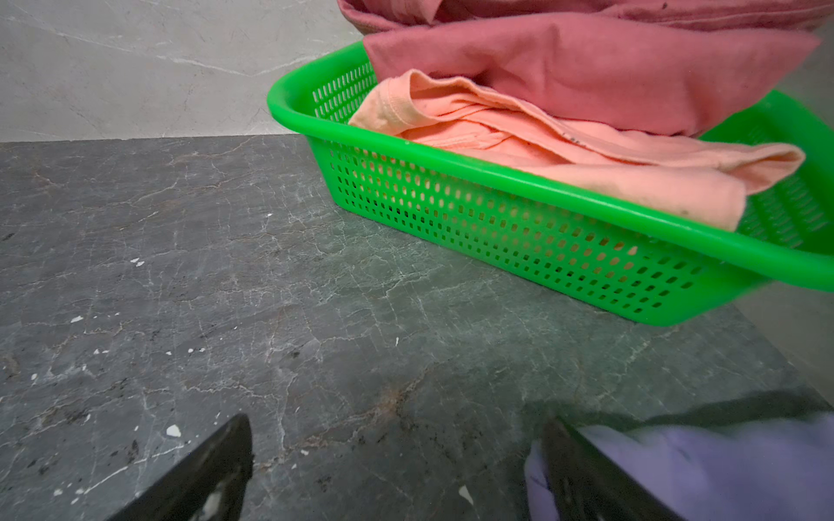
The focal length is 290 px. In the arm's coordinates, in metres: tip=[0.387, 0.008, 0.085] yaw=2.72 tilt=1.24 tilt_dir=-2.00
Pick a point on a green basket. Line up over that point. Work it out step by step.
Green basket: at (632, 259)
Spot straight below the gripper: (395, 477)
Offset right in the picture: about 0.135 m
Offset up in the picture: about 0.086 m
Picture right, in the arm's axes = (cos(yaw), sin(yaw)) = (cos(2.72), sin(2.72)) = (-0.912, 0.409)
Picture up, in the arm's axes = (-sin(yaw), cos(yaw)) = (-0.409, -0.912)
Move = offset right * picture right + offset up * picture up = 0.135 * (-0.912, 0.409) + 0.086 * (-0.409, -0.912) = (-0.158, -0.023) m
Goal = tip + move = (0.387, 0.008) + (-0.158, -0.023) = (0.229, -0.015) m
Distance to move = sqrt((-0.158)^2 + (-0.023)^2) = 0.160 m
Lined up already (within 0.02 m)? 0.160 >= 0.02, so no
